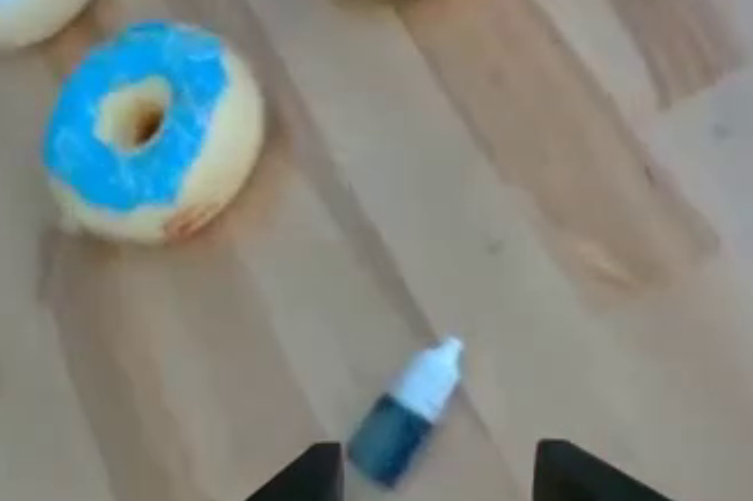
Q: Shifting my gaze from the blue-iced doughnut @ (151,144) to the small blue bottle @ (389,439) in this shot, do my eyes move right or left?
A: right
Q: Moving from the blue-iced doughnut to the small blue bottle @ (389,439), does the horizontal pixel coordinate increase?
A: yes
